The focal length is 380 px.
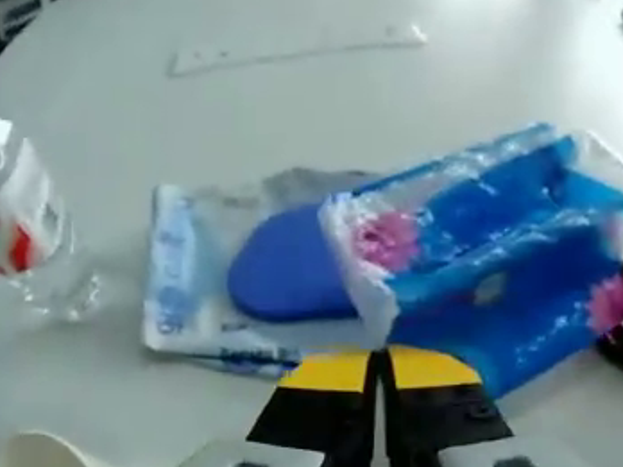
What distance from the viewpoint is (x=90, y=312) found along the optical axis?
21.4 cm

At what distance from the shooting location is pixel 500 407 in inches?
6.64

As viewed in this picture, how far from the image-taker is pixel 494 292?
0.443ft

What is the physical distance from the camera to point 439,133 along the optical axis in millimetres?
292

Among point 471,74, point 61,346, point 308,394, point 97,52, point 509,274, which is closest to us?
point 308,394

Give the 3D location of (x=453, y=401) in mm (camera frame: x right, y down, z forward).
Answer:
(30, 39, 76)

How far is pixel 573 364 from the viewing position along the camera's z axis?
17.4 centimetres

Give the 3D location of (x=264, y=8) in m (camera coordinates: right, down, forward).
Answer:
(-0.077, -0.313, 0.467)

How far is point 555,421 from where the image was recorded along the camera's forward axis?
0.517 ft

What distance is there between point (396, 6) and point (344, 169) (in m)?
0.342

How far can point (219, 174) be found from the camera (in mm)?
278

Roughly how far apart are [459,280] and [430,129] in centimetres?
20.2

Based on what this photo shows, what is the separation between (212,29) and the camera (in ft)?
1.419

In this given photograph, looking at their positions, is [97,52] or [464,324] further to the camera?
[97,52]

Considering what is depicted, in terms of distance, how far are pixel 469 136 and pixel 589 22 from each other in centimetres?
50.0

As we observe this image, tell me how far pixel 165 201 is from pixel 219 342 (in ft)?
0.304

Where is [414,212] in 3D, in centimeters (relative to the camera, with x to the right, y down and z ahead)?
(4.3, -0.9, 15.5)

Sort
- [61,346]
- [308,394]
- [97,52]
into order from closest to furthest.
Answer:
[308,394] < [61,346] < [97,52]

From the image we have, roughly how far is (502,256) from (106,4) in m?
0.793

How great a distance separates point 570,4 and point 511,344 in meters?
0.753

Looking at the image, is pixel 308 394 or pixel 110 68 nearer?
pixel 308 394

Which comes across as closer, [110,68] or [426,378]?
[426,378]

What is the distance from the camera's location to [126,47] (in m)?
0.429
